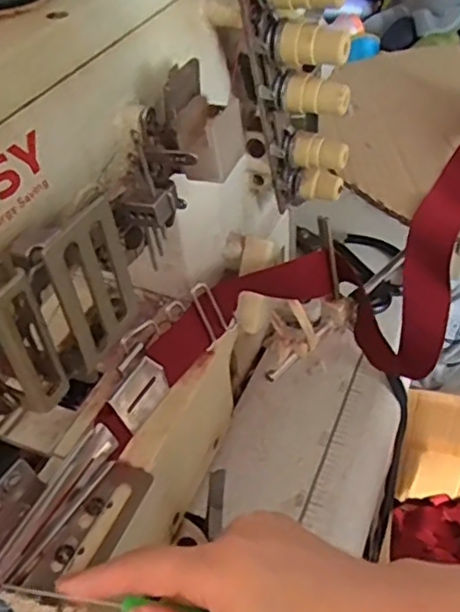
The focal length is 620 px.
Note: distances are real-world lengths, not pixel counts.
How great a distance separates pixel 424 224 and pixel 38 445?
0.936 ft

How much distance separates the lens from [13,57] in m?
0.214

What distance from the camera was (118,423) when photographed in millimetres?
342

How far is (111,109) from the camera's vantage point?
264mm

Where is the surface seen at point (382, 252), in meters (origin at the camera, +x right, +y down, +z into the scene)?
(0.150, -0.053, 0.596)

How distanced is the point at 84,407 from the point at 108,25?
0.213m

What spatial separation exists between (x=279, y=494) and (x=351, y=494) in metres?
0.050

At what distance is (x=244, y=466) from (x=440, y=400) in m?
0.586

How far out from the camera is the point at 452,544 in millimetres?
979

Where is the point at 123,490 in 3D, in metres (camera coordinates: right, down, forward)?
(-0.054, 0.095, 0.330)

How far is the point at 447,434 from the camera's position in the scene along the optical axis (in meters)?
0.979

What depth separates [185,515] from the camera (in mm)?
422

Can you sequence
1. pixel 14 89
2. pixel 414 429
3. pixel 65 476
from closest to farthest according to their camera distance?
pixel 14 89, pixel 65 476, pixel 414 429

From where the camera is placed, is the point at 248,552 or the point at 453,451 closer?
the point at 248,552

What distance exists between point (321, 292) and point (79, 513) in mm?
202

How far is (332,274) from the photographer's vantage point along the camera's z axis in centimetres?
41.6

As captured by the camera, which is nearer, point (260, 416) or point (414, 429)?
point (260, 416)

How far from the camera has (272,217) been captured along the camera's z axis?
465 millimetres

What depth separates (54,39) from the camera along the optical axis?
0.229 m

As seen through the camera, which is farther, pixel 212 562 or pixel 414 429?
pixel 414 429

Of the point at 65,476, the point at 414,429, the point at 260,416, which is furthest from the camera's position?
the point at 414,429

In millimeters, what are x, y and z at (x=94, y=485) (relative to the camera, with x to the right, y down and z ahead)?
(-69, 92, 332)
